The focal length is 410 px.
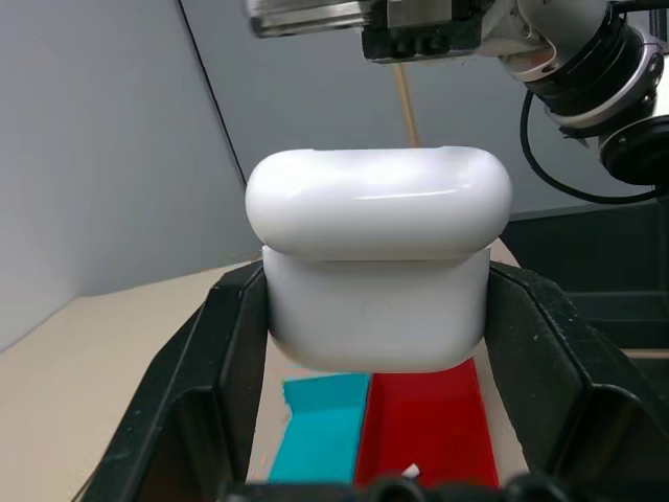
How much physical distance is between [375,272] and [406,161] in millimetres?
23

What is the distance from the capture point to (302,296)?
89 millimetres

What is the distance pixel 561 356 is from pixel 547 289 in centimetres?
1.6

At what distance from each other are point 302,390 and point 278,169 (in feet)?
0.855

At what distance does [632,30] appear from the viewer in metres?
0.238

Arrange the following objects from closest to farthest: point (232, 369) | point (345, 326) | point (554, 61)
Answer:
1. point (232, 369)
2. point (345, 326)
3. point (554, 61)

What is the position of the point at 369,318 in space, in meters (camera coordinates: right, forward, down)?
(0.007, 0.088, 0.014)

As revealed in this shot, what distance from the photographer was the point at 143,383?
6.2cm

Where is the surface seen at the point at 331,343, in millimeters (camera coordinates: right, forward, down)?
(-1, 91, 20)

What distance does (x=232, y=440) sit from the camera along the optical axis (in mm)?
64

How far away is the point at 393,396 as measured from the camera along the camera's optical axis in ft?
0.978

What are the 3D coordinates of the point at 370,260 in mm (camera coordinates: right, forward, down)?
(7, 84, 2)

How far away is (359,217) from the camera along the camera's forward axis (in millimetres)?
73

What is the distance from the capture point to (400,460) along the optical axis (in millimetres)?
248

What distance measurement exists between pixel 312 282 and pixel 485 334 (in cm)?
4.1

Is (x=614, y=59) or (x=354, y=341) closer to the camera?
(x=354, y=341)

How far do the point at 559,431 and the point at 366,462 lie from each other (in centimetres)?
20.0

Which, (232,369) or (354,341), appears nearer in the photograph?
(232,369)

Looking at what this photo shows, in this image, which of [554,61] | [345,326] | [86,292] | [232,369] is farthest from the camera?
[86,292]

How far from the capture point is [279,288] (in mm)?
90

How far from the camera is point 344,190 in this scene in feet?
0.241

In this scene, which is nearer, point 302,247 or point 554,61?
point 302,247
